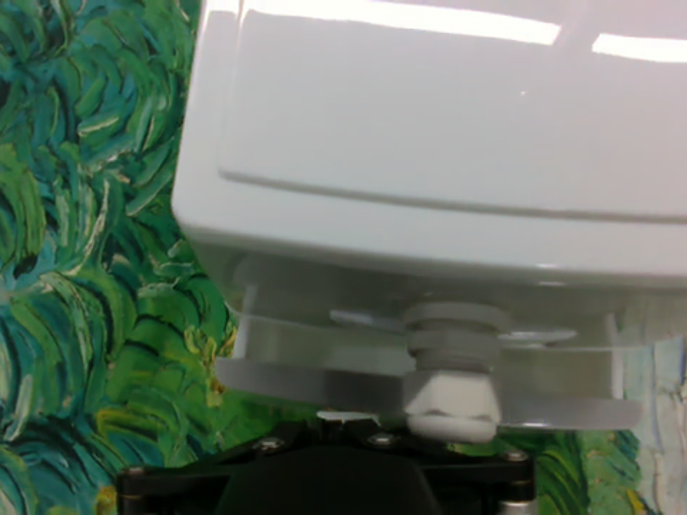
[INFO] extra camera distance the surface at (228, 378) compared to the surface at (239, 172): 3.6 in
[INFO] the surface at (269, 332) distance from viewpoint: 10.1 in
[INFO] farther from camera (the surface at (444, 45) vs the surface at (347, 334)): the surface at (347, 334)
[INFO] direct distance the surface at (269, 332)–the surface at (348, 72): 4.7 in
[INFO] the surface at (418, 396) depth from viewpoint: 7.4 in
